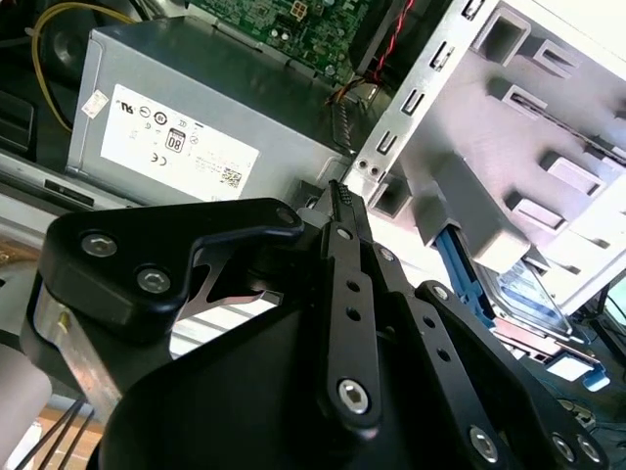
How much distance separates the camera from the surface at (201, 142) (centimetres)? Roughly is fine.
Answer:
approximately 20 cm
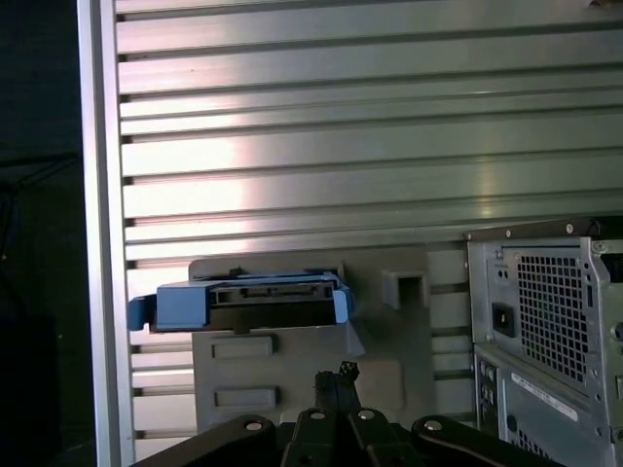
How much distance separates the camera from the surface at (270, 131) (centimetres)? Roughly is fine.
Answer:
approximately 36 cm
